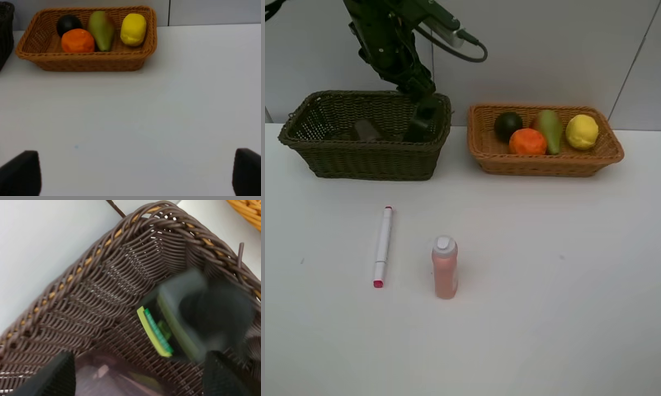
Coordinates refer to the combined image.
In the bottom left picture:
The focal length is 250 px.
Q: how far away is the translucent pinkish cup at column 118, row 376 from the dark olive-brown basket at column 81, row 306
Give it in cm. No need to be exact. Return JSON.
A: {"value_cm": 8}
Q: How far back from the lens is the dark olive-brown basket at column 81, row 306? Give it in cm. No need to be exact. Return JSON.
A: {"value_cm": 25}
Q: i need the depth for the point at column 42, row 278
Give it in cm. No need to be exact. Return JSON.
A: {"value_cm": 32}
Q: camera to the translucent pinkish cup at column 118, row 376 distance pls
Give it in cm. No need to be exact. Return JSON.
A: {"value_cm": 27}
